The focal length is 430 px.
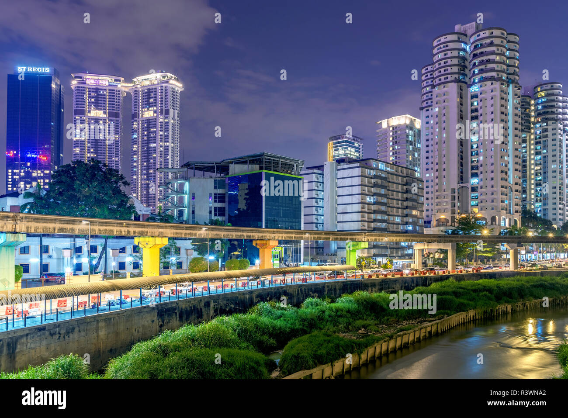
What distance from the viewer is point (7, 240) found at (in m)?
38.2

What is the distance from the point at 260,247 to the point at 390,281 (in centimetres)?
2268

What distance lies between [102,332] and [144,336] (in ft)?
15.8

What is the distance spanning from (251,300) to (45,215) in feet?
75.8

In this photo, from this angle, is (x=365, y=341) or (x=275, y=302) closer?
(x=365, y=341)

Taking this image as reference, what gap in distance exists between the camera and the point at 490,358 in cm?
3900

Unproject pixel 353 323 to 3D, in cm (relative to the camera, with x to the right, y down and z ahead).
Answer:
(749, 1230, 4641)

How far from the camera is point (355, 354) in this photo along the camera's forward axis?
34.9 m

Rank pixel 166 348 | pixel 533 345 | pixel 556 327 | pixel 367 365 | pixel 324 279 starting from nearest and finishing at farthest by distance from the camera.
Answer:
1. pixel 166 348
2. pixel 367 365
3. pixel 533 345
4. pixel 556 327
5. pixel 324 279

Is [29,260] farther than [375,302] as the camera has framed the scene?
Yes

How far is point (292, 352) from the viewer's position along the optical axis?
1267 inches

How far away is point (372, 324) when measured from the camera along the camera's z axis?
46531mm

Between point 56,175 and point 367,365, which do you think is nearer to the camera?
point 367,365

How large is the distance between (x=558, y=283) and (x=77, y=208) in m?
85.6

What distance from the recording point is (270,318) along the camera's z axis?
1709 inches

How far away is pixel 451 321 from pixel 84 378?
138 feet

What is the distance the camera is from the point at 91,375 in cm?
2633

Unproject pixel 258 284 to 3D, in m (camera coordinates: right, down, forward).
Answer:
(-3.17, 9.33, 53.59)

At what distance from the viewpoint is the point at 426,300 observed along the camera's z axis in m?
60.0

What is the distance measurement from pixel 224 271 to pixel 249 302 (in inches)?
195

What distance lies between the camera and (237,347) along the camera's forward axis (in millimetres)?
33844

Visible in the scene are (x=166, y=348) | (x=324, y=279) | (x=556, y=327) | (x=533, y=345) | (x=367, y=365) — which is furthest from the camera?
(x=324, y=279)

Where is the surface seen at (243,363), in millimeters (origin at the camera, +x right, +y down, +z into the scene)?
(-2748, 10403, 29047)
